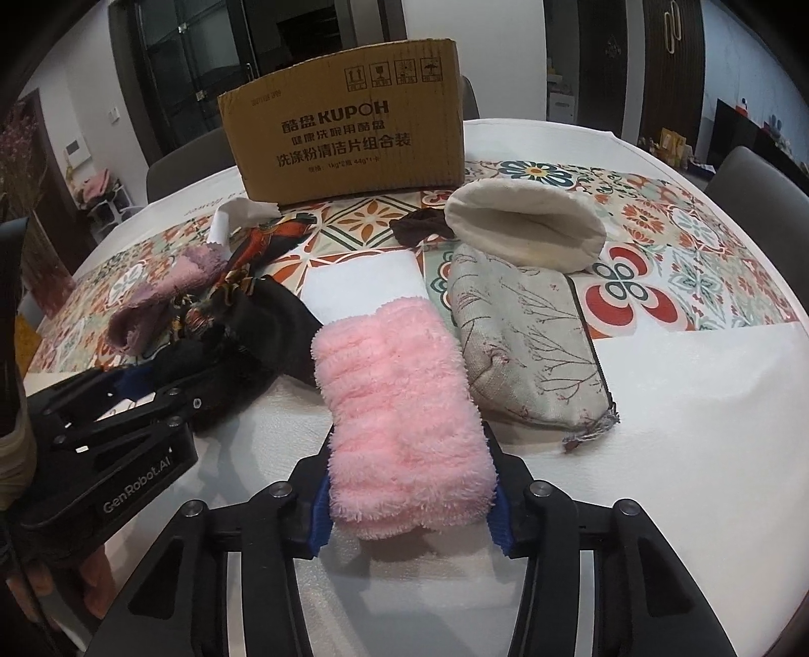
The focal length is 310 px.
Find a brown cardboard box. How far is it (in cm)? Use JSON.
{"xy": [369, 117], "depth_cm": 21.9}
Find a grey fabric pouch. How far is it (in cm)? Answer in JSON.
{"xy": [529, 354], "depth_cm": 13.2}
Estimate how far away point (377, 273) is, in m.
0.204
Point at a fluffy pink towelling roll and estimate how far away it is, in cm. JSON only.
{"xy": [411, 462], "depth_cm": 8.6}
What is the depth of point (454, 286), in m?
0.138
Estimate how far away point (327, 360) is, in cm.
11.4
